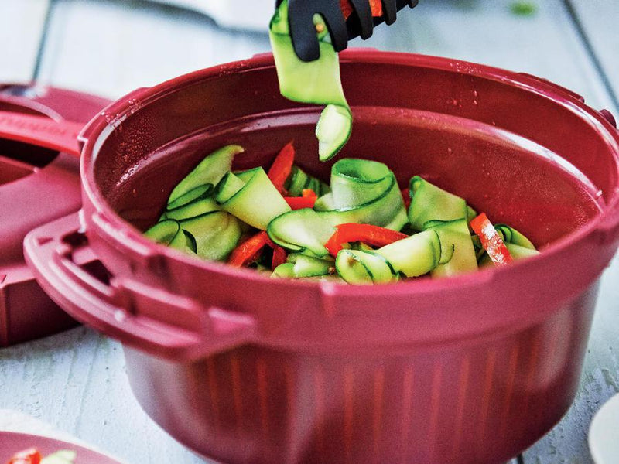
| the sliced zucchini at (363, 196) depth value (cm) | 59 |
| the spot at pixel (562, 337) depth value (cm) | 50 |
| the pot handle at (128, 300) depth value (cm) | 46 |
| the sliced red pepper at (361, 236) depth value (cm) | 58 |
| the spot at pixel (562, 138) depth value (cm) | 57 |
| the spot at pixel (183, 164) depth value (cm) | 60 |
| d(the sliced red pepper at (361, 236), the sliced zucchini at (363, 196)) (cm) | 2 |
